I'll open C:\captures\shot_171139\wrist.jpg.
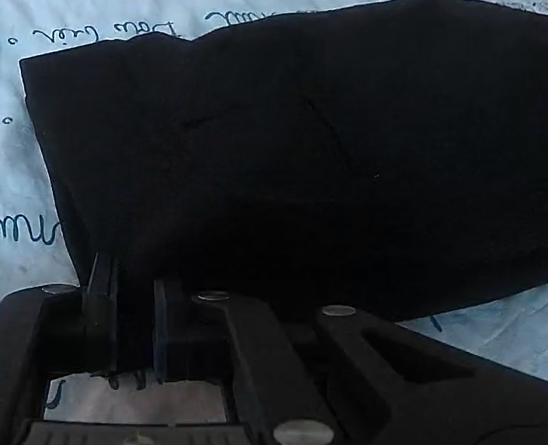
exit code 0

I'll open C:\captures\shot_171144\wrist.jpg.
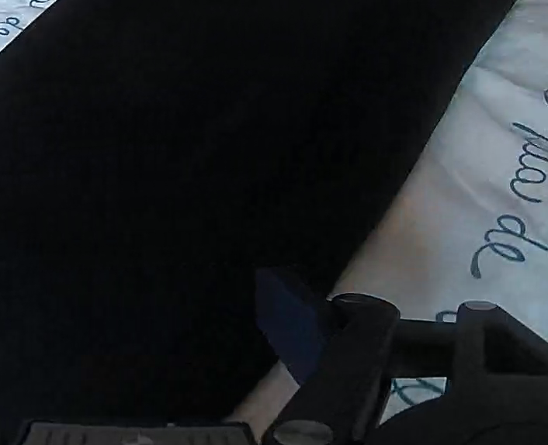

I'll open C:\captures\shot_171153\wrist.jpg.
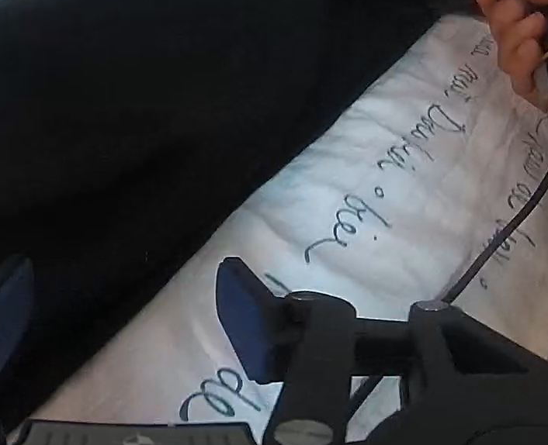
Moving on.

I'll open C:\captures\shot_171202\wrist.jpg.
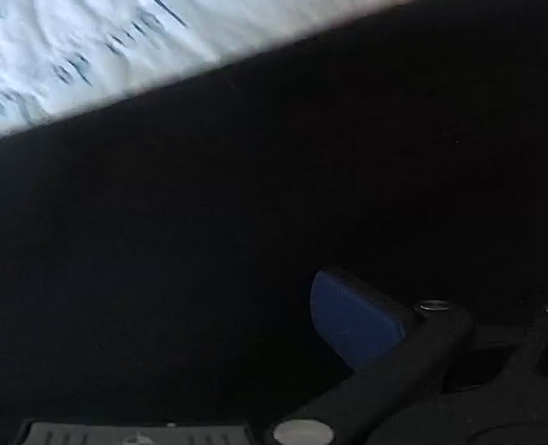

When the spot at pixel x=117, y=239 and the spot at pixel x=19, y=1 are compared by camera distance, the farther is the spot at pixel x=19, y=1.
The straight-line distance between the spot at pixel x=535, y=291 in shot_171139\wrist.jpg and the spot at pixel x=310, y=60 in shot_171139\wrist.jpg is 153 mm.
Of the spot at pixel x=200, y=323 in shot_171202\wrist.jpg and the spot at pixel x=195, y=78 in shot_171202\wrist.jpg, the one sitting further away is the spot at pixel x=195, y=78 in shot_171202\wrist.jpg.
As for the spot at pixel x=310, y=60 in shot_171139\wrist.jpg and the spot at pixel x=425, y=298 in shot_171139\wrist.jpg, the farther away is the spot at pixel x=310, y=60 in shot_171139\wrist.jpg.
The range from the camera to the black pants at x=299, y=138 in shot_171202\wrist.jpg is 189 mm.
